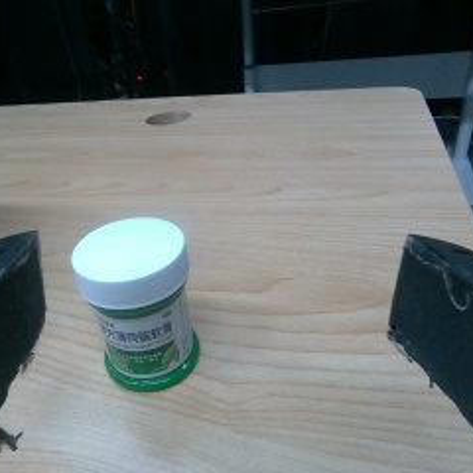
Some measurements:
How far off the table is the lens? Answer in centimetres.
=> Approx. 13.4 cm.
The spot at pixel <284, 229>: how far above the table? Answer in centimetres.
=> Approx. 0.0 cm.
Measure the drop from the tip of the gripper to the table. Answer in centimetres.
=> Approx. 6.9 cm.
